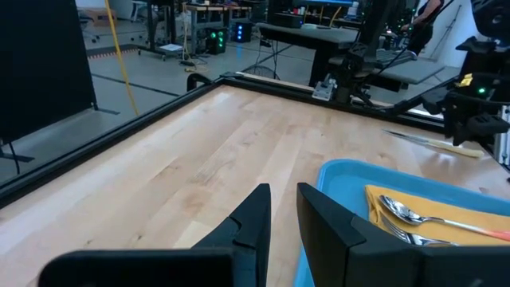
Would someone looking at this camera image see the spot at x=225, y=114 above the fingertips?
Yes.
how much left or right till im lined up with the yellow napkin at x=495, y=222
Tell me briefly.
About 336 mm right, I think.
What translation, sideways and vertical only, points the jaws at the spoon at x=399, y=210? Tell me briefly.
193 mm right and 155 mm down should do it.
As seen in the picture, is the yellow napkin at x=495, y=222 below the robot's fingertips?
Yes.
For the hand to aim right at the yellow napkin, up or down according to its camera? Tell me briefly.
That's a move down.
